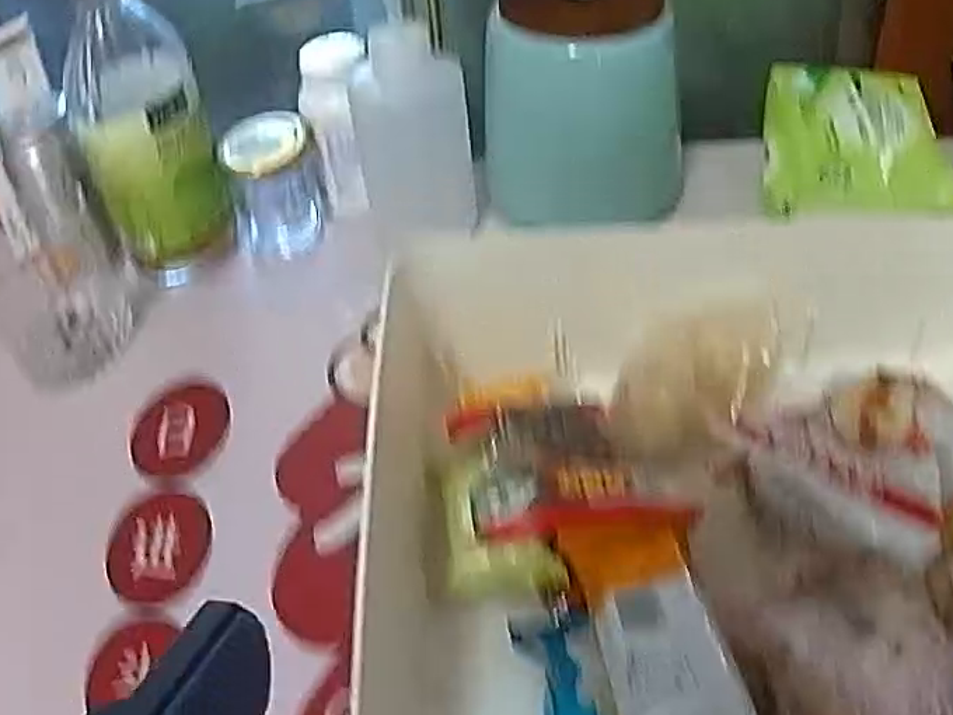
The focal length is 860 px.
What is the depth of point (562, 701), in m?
0.285
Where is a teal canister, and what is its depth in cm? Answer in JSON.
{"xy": [586, 96], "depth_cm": 41.3}
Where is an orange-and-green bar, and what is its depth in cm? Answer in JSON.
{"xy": [530, 502], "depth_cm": 30.6}
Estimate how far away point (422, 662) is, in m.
0.290
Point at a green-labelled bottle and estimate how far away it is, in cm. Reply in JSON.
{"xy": [145, 138], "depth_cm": 38.8}
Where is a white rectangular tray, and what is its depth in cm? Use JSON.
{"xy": [372, 614], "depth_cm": 24.6}
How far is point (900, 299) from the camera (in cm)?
39.1
